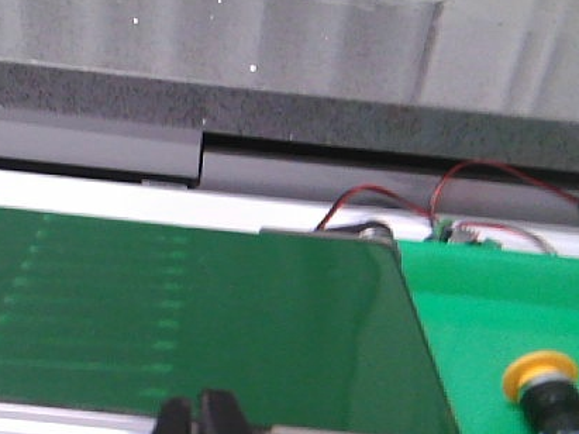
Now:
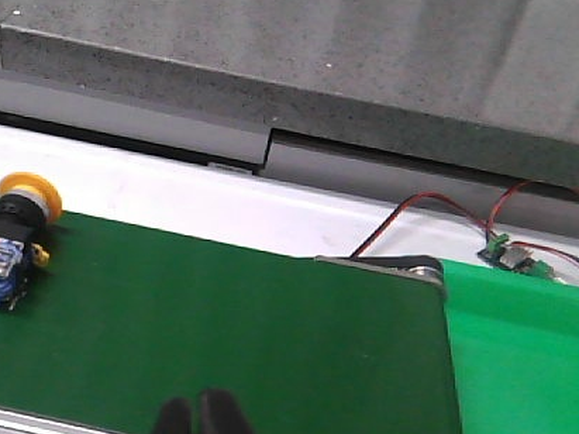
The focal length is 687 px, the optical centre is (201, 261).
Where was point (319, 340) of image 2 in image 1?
[272, 303]
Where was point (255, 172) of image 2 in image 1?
[191, 186]
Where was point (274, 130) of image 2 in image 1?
[205, 136]
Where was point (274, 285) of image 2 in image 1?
[218, 258]
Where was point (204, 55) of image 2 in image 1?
[126, 65]
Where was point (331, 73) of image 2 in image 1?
[256, 74]
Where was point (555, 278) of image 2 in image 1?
[506, 250]
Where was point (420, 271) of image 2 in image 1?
[370, 233]
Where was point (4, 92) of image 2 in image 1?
out of view
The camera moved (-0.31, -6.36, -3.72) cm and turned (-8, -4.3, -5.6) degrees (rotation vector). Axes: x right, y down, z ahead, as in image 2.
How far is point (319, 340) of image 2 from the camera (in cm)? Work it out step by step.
Match in image 1: (272, 303)
Lens distortion: small
Corrected for the turn = (272, 303) rotated by (8, 4.3, 5.6) degrees = (325, 216)
Disparity in y = 216 - 340 = -124 px
Pixels from centre = 216 - 261 = -45 px
Depth = (focal length · move down - pixels from centre · move ahead) / disparity = (687 · (-6.36) - (-45) · (-3.72)) / (-124) = (-4369.32 - 167.4) / (-124) = -4536.72 / (-124) = 36.6 cm
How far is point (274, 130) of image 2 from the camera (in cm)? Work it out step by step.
Match in image 1: (205, 136)
Lens distortion: small
Corrected for the turn = (205, 136) rotated by (8, 4.3, 5.6) degrees = (275, 37)
Disparity in y = 37 - 130 = -93 px
Pixels from centre = 37 - 261 = -224 px
Depth = (focal length · move down - pixels from centre · move ahead) / disparity = (687 · (-6.36) - (-224) · (-3.72)) / (-93) = (-4369.32 - 833.28) / (-93) = -5202.6 / (-93) = 55.9 cm
